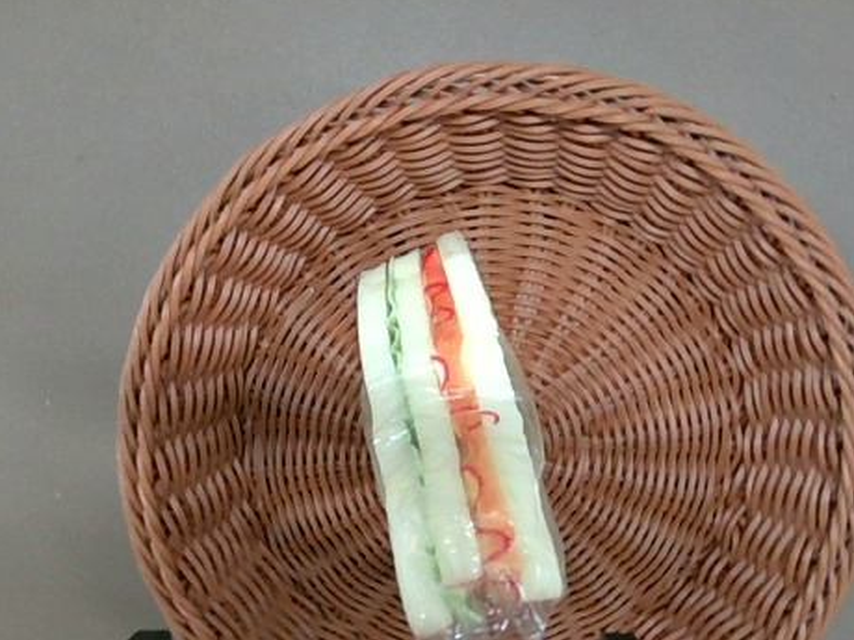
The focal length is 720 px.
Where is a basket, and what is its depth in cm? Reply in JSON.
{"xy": [676, 303], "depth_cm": 30.2}
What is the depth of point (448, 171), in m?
0.28
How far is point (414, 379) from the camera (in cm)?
24.0
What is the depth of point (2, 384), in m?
0.33
